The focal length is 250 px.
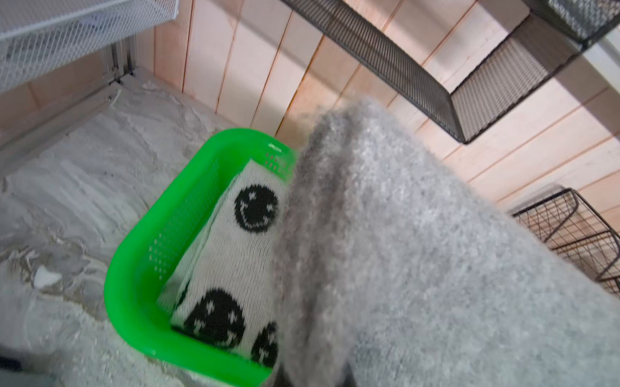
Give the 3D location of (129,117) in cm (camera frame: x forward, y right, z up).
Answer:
(38.0, -27.3, 10.8)

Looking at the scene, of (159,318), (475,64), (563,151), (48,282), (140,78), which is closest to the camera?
(159,318)

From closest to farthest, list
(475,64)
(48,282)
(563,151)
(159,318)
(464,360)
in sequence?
(464,360) < (159,318) < (48,282) < (475,64) < (563,151)

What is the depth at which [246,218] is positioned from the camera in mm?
324

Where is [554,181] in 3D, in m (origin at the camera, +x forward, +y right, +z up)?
(0.413, 0.417, 0.019)

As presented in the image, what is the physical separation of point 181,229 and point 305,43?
0.297 m

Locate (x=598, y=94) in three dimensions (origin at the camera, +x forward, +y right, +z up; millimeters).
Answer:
(321, 383, 124)

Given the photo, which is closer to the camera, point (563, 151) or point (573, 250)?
point (563, 151)

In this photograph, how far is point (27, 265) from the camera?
24.8 cm

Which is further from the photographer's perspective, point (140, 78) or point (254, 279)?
point (140, 78)

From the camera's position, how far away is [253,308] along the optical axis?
0.886 feet

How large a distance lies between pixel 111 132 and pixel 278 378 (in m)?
0.417

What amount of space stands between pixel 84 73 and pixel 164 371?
16.71 inches

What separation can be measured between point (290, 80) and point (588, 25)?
336mm

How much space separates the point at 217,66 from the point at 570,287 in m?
0.494

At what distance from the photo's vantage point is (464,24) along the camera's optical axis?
309 mm

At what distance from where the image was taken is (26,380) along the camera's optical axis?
198 mm

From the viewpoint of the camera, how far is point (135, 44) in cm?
43.2

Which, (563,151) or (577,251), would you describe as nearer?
(563,151)

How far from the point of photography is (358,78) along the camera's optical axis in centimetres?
38.4

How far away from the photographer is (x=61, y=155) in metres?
0.313

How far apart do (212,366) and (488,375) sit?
189 millimetres

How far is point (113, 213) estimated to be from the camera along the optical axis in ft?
1.003
